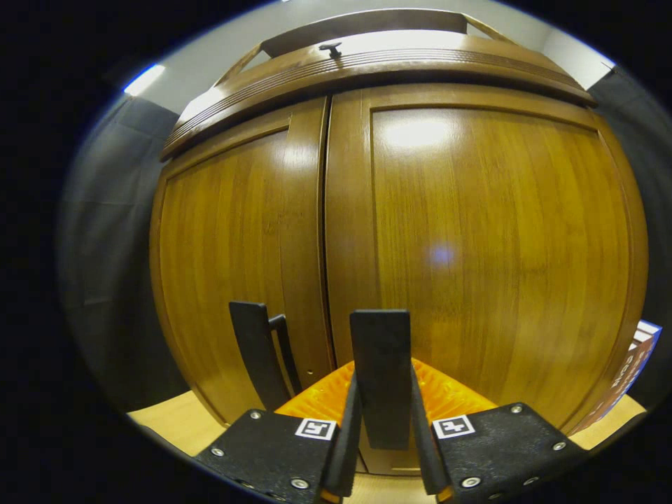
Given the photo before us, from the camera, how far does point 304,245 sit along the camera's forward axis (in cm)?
15.4

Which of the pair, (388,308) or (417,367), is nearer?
(417,367)

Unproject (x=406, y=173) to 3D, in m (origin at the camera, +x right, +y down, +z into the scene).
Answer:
(0.045, -0.060, 0.136)

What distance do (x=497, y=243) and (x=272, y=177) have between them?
0.175 meters

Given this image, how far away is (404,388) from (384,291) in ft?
0.231

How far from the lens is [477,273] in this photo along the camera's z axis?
11.9cm

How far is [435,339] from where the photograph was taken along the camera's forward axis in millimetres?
128

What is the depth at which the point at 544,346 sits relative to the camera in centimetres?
9.6

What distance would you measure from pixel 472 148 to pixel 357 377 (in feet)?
0.600

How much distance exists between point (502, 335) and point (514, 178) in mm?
125

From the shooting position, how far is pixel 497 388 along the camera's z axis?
0.107 m

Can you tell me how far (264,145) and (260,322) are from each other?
165 mm

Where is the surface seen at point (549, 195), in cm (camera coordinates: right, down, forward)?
(14.6, -4.8, 9.8)

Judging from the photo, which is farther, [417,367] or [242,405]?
[242,405]

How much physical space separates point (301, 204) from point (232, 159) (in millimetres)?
110

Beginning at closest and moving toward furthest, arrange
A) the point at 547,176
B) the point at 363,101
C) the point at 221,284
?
the point at 547,176 → the point at 363,101 → the point at 221,284

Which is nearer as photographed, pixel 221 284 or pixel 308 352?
pixel 308 352

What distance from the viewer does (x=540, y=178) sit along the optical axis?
100 millimetres

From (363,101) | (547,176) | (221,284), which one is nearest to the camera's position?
(547,176)

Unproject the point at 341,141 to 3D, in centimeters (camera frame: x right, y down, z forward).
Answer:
(0.0, -9.4, 14.9)

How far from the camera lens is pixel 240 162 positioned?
0.606 ft

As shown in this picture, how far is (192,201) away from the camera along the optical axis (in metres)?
0.209

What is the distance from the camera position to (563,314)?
0.091 meters
